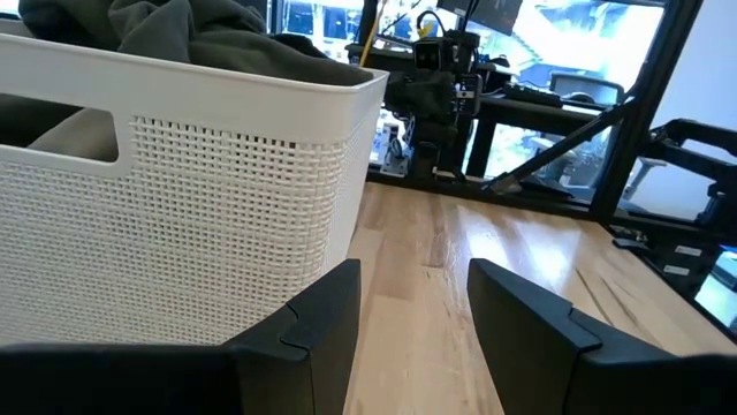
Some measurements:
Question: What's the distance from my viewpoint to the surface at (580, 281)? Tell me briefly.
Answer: Around 0.519 meters.

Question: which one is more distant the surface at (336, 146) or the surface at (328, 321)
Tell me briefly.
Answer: The surface at (336, 146).

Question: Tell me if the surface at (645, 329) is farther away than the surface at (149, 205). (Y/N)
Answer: Y.

